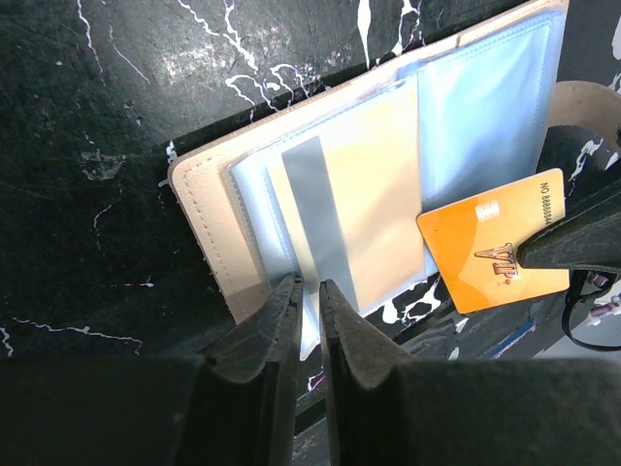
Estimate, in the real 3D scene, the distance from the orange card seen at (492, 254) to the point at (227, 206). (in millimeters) 118mm.
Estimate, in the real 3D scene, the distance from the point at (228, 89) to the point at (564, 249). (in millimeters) 144mm.
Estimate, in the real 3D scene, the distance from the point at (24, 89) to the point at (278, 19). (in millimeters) 60mm.
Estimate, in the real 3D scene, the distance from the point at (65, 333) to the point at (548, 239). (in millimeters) 174mm.
